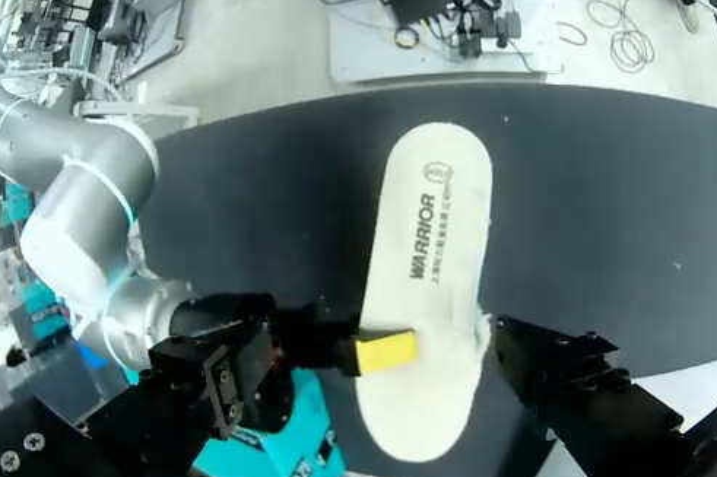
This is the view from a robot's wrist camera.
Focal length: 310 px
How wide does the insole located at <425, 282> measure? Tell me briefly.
The span of the insole located at <425, 282> from edge to edge is 6.9 cm.
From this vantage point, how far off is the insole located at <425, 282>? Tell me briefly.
Looking through the camera, the insole located at <425, 282> is about 18.5 cm away.
